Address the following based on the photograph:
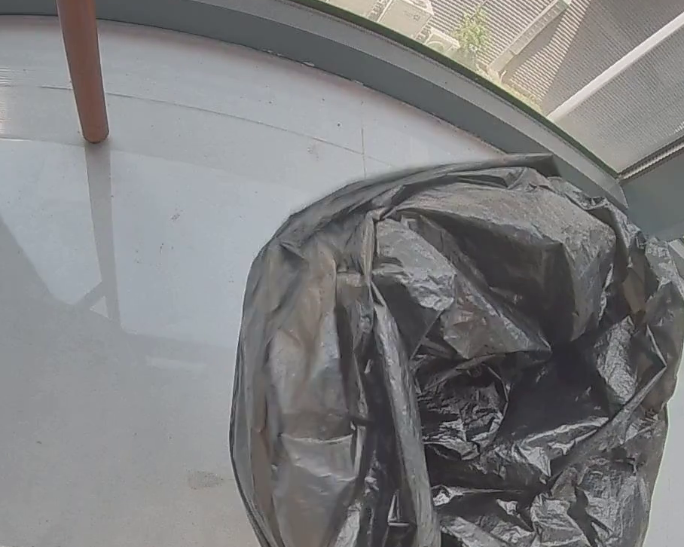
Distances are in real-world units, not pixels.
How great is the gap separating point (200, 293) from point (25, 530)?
260mm

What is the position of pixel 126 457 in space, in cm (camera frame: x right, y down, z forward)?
(-17.5, 14.4, 26.3)

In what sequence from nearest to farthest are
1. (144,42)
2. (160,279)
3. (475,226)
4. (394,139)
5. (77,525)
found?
(475,226) < (77,525) < (160,279) < (144,42) < (394,139)

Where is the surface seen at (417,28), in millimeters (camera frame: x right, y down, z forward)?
(124, -382, 587)

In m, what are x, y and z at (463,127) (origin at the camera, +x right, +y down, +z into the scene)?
(0.202, -0.245, 0.655)

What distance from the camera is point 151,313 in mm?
323

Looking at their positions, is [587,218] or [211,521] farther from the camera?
[211,521]

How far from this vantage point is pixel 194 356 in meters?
0.33

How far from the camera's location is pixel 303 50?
1.734 feet

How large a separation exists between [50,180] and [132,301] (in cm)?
15.7

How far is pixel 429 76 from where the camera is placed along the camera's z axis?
0.59m

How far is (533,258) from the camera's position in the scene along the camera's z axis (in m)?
0.16

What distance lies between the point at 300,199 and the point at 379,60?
263mm

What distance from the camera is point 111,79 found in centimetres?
40.7

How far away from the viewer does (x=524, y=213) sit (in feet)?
0.54

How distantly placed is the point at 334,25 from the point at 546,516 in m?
0.61

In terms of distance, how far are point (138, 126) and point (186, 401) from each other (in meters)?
0.30

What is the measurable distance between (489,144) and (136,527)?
2.442ft

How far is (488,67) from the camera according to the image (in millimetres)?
645

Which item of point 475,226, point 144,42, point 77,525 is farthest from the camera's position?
point 144,42

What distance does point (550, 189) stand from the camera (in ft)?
0.62

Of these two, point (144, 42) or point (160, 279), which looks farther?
point (144, 42)
